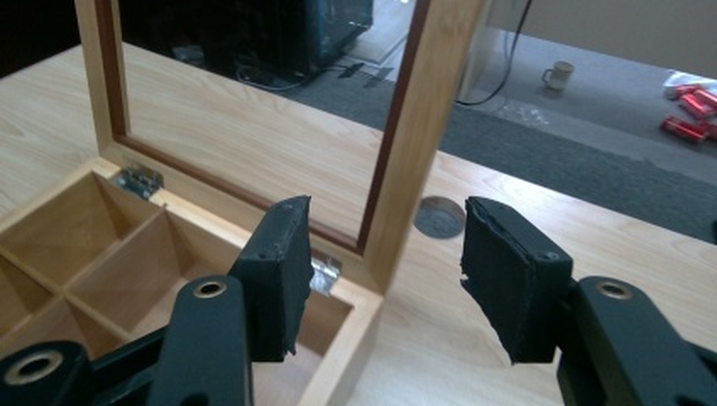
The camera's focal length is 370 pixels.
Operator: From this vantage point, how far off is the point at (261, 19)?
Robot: 1313 mm.
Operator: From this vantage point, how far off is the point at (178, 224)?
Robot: 237 mm.
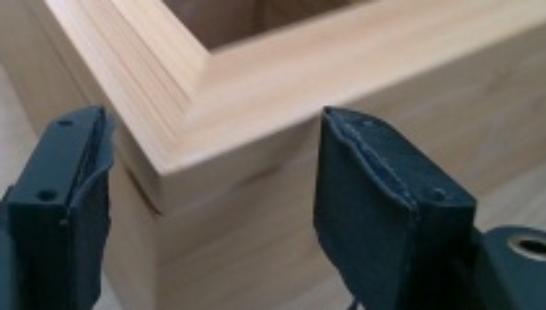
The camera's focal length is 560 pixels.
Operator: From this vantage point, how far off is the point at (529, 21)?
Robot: 128 mm.
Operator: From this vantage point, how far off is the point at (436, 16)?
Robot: 124 mm.
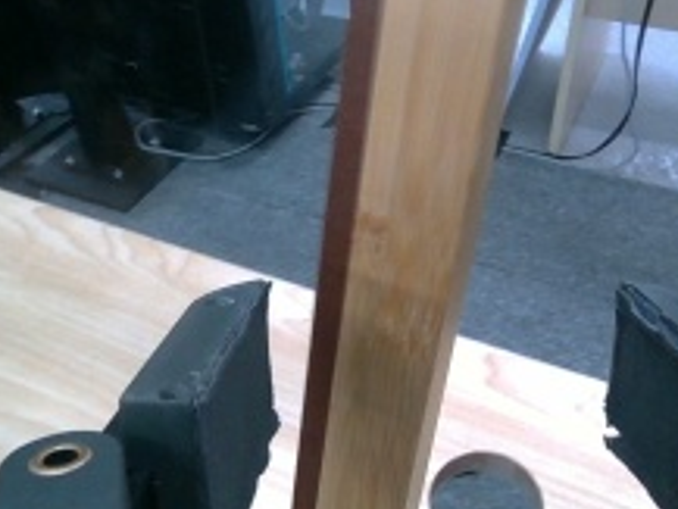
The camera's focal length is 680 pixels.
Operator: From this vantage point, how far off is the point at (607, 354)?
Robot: 1146 mm.
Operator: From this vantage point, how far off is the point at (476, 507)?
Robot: 293 mm.
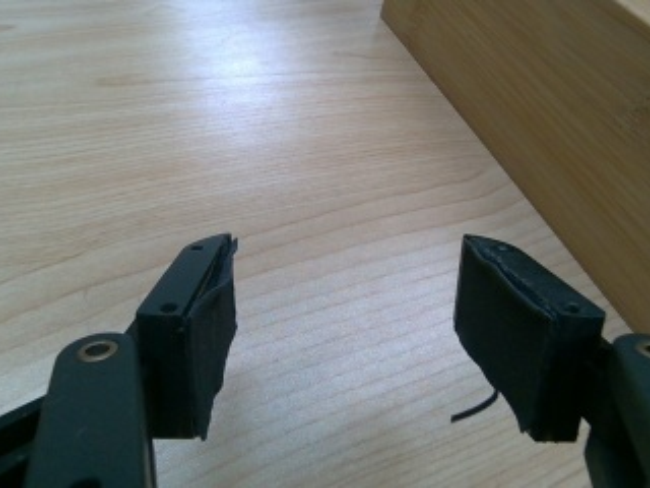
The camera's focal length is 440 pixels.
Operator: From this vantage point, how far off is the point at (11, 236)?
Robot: 145 mm.
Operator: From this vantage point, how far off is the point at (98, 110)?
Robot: 184 mm.
